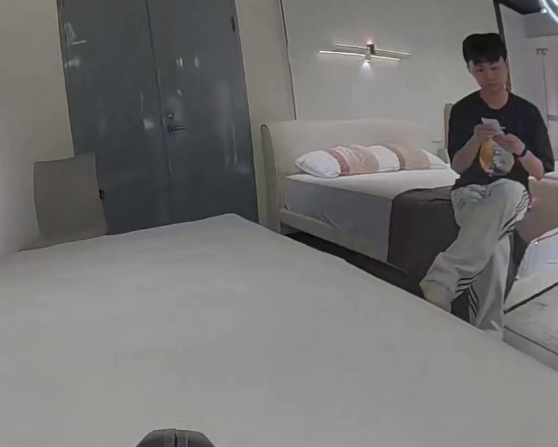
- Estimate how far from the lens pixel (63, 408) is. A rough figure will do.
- 0.4 m.
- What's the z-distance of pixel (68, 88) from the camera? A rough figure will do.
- 2.5 m.
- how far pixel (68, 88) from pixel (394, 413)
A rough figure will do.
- 2.9 m.
